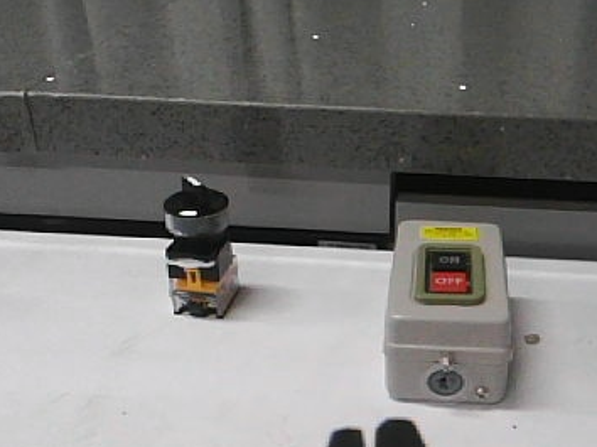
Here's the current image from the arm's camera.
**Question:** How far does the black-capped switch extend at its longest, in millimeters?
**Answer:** 78

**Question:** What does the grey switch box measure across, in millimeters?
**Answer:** 57

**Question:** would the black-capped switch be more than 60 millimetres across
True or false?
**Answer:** false

